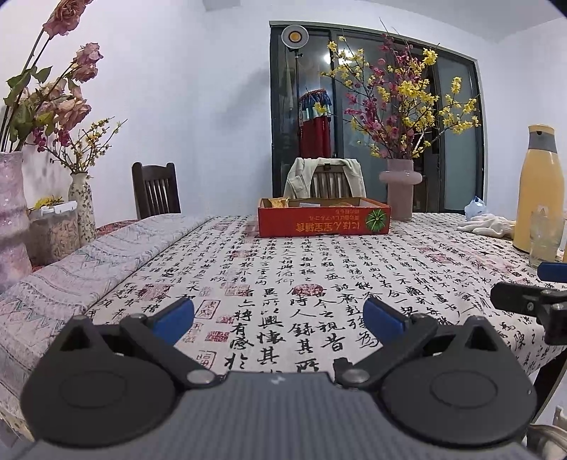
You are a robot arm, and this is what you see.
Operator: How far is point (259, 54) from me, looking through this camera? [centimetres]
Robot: 189.8
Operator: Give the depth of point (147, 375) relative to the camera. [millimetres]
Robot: 54
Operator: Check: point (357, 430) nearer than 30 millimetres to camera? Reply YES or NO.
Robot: NO.
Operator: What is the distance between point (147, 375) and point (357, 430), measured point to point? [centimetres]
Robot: 5.1
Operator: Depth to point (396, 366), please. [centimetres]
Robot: 6.4
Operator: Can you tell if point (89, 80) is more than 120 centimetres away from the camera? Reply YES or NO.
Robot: NO.
